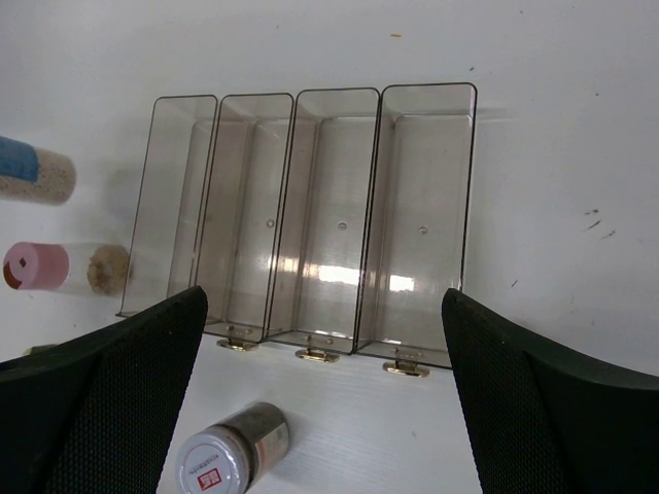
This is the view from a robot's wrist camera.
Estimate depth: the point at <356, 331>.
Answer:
0.338 m
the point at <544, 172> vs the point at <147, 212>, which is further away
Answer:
the point at <147, 212>
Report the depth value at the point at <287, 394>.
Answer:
0.401 m
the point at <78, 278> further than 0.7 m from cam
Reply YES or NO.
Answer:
NO
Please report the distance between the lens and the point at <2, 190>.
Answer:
0.375 m
